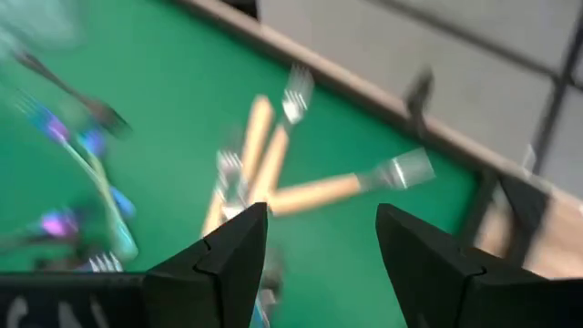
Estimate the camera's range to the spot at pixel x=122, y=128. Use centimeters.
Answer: 38.1
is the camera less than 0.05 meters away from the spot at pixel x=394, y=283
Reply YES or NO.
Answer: NO.
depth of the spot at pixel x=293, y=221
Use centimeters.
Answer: 34.3
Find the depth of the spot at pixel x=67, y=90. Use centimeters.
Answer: 39.8
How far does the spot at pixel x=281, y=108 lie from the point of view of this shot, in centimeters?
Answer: 40.0
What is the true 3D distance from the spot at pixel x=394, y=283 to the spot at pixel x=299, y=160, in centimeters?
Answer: 28.5
